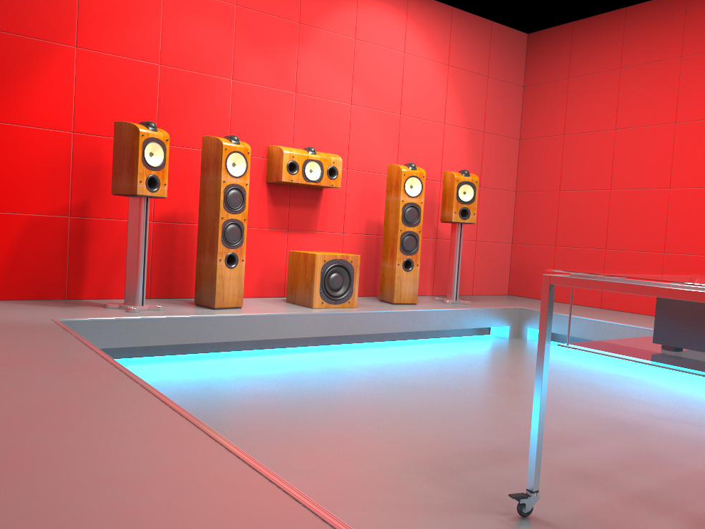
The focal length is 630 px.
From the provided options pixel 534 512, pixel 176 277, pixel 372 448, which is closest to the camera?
pixel 534 512

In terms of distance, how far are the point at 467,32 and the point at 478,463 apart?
440 cm

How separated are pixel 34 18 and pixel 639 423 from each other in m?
3.80

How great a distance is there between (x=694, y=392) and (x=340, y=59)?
10.8ft

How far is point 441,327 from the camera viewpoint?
4.55m

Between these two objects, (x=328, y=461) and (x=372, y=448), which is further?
(x=372, y=448)

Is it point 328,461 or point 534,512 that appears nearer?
point 534,512

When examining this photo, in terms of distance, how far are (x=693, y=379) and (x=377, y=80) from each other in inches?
122

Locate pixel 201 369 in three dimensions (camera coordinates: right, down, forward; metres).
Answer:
(-0.78, 0.55, 3.28)

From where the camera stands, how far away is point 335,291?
4.21 m

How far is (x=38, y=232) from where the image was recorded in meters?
3.68

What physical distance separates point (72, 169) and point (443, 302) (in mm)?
2860

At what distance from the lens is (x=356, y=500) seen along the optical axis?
1786 millimetres

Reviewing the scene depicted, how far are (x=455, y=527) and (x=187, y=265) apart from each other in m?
2.99

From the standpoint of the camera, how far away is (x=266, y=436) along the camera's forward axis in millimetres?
2287

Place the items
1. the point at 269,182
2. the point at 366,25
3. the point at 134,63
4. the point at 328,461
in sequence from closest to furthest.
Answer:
the point at 328,461 < the point at 134,63 < the point at 269,182 < the point at 366,25

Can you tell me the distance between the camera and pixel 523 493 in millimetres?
1755

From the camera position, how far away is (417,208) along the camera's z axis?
4.66m

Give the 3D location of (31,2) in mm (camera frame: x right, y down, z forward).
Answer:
(-1815, -1482, 3570)

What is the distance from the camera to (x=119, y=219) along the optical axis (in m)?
3.95

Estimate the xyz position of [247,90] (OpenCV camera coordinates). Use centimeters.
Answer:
(-73, -120, 438)

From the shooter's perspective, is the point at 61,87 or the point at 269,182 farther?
the point at 269,182

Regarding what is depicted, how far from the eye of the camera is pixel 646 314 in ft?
16.5
